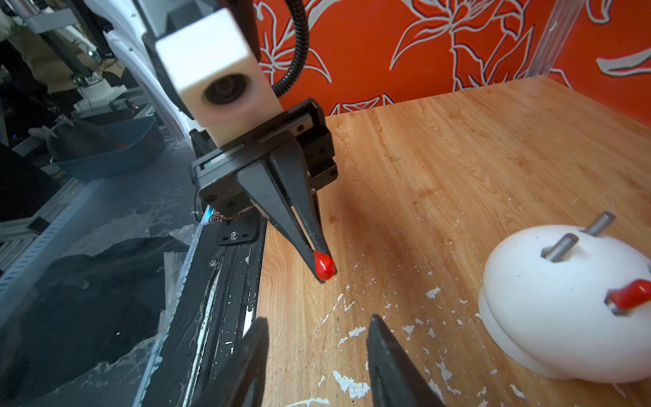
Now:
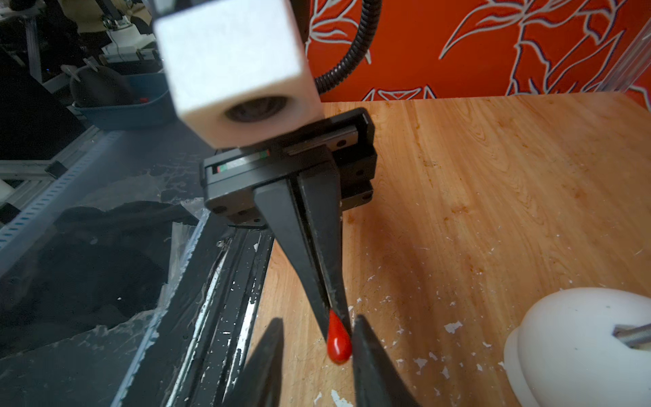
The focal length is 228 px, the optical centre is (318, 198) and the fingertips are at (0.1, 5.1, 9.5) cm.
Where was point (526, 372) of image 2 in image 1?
[493, 311]
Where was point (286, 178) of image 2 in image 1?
[260, 159]
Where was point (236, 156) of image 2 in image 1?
[218, 153]
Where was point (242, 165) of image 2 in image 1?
[223, 158]
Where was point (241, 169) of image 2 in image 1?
[223, 161]
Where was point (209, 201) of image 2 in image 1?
[201, 190]
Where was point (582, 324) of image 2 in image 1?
[521, 255]
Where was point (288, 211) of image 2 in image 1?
[266, 182]
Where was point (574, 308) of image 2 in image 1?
[515, 245]
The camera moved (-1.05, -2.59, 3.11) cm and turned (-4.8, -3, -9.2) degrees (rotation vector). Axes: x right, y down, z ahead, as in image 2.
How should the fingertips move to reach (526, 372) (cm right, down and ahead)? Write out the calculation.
In image 1: (493, 311)
Lens distortion: small
With the camera's turn undone = (493, 311) rotated by (4.8, 3, 9.2) degrees = (486, 319)
Shift in y = 319 − 372 = -53 px
Pixels from centre = 319 − 198 = 121 px
Depth = (focal length × move down − pixels from centre × move ahead) ÷ shift = (228 × (-2.59) − 121 × 3.11) ÷ (-53) = (-590.52 − 376.31) ÷ (-53) = -966.83 ÷ (-53) = 18.2 cm
Right of the camera ≈ 16.7 cm
Down from the camera ≈ 13.0 cm
Offset = (right, down, depth) − fingertips = (16.7, 13.0, 18.2) − (0.1, 5.1, 9.5) = (16.6, 7.9, 8.7) cm
If I closed now, would that point be between the fingertips? no
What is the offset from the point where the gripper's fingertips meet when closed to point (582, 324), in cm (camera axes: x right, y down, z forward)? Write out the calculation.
In image 1: (521, 255)
Lens distortion: small
With the camera's turn undone = (521, 255) rotated by (4.8, 3, 9.2) degrees = (527, 271)
Shift in x = 527 − 582 = -55 px
Pixels from centre = 527 − 318 = 209 px
Depth = (focal length × move right − pixels from centre × move ahead) ÷ shift = (228 × (-1.05) − 209 × 3.11) ÷ (-55) = (-239.4 − 649.99) ÷ (-55) = -889.39 ÷ (-55) = 16.2 cm
Right of the camera ≈ 18.8 cm
Down from the camera ≈ 8.3 cm
Offset = (right, down, depth) − fingertips = (18.8, 8.3, 16.2) − (0.1, 5.1, 9.5) = (18.7, 3.2, 6.7) cm
If I closed now, would that point be between the fingertips? no
